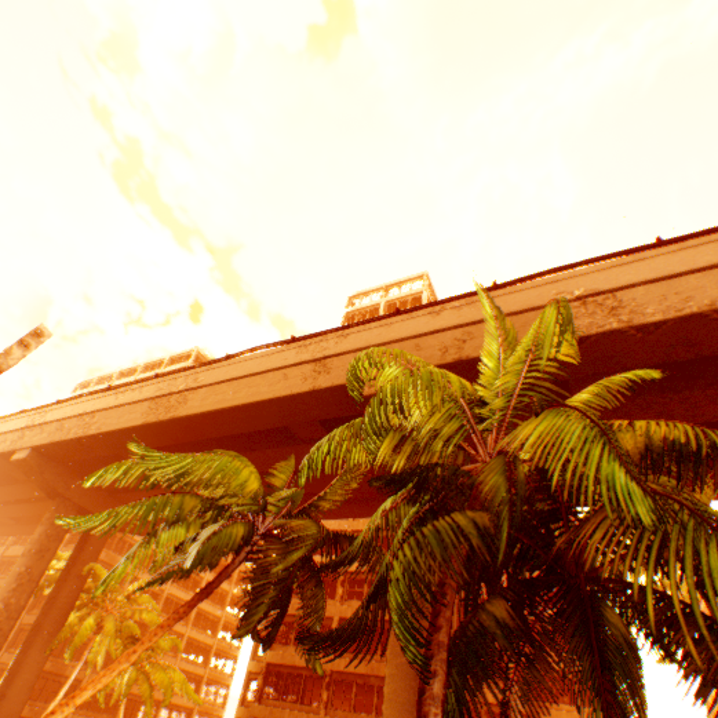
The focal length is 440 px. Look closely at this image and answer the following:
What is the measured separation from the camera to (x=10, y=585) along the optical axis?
76.5ft

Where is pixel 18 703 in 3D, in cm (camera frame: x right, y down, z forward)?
(-1875, 1897, 2220)

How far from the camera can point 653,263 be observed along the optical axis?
1472 cm

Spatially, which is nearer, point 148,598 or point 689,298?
point 689,298

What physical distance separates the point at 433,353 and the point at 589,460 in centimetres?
1157

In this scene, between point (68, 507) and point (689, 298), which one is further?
point (68, 507)

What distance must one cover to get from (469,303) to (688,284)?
6.52 m

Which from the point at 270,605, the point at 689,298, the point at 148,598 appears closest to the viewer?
the point at 270,605

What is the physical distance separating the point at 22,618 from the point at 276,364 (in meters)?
38.7

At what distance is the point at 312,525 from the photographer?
896 centimetres

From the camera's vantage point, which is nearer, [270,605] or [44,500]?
[270,605]

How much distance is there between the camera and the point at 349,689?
34.7 metres

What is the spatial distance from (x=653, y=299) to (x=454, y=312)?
20.3ft

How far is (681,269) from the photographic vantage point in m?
14.1

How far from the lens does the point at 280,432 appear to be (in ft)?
73.1

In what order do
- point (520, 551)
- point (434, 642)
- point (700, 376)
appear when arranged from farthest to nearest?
point (700, 376) > point (520, 551) > point (434, 642)

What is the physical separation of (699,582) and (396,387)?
426cm

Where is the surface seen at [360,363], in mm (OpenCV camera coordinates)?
(3, 91, 7806)

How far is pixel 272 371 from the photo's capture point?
1973 cm

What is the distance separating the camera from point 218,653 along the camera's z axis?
53224 millimetres

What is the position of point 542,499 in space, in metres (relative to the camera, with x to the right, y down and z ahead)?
(2.92, 2.27, 7.14)

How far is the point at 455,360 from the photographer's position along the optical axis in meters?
15.9

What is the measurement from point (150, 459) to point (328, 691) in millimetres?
25556
